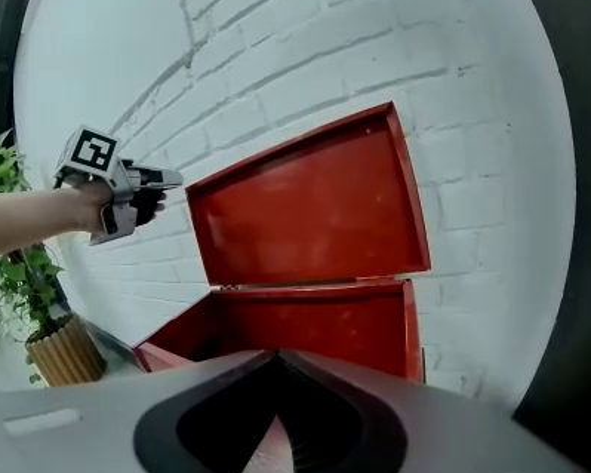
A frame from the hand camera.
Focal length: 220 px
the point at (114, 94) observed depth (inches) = 15.6
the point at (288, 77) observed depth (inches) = 10.2
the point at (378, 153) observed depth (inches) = 9.7
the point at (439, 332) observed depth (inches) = 11.5
